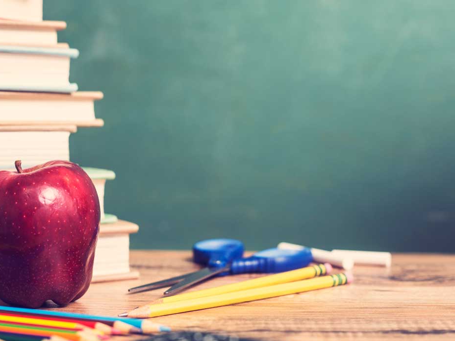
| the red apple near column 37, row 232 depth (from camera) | 544 mm |
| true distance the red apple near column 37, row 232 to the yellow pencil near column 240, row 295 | 126 mm |
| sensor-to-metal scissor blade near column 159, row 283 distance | 615 mm |
